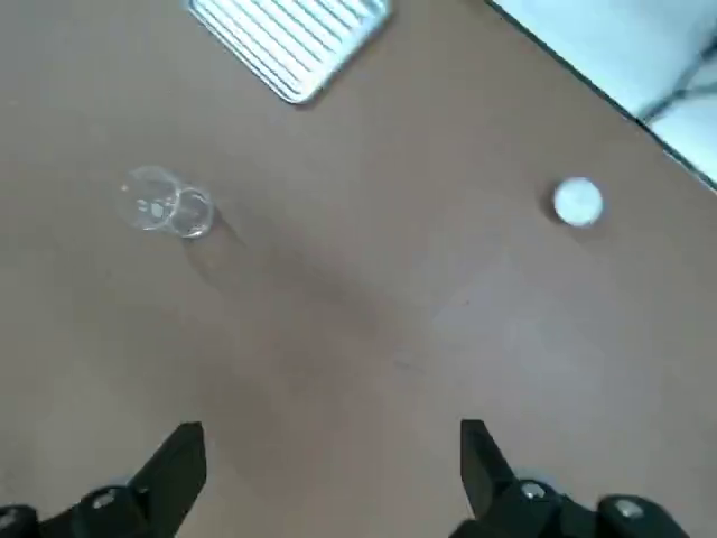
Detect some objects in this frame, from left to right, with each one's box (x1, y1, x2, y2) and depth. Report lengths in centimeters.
1. clear glass: [117, 166, 214, 238]; 55.9 cm
2. white ribbed tray: [189, 0, 391, 103]; 60.6 cm
3. white round cap: [553, 177, 604, 228]; 50.4 cm

